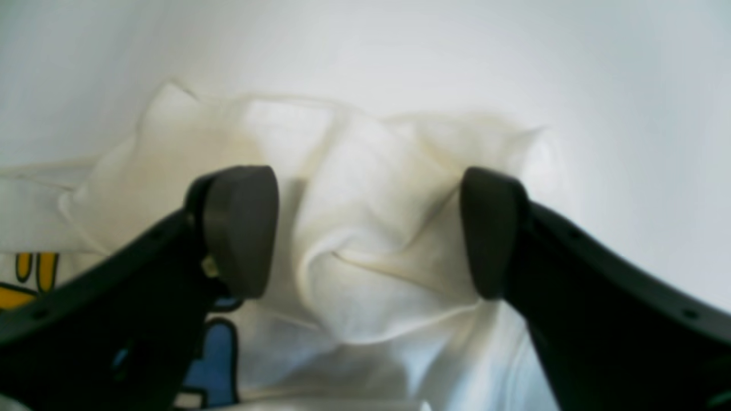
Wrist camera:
[request] What's the distance to the surface at (368, 104) from the camera position? A rough figure will do. Tell me briefly.
[reply] Approximately 158 mm.
[request] Tell me how far into the scene the surface at (232, 384) sits, measured from the camera. A rough figure will do. Answer in a sentence.
[reply] The depth is 140 mm.
[request] Depth ordering question: the surface at (376, 68) in front of the surface at (149, 136) relative to the camera? (Y/N)
[reply] N
[request] distance from camera to the surface at (302, 86)? A rough figure will do. Answer in a sentence.
[reply] The camera is 166 mm from the surface at (302, 86).
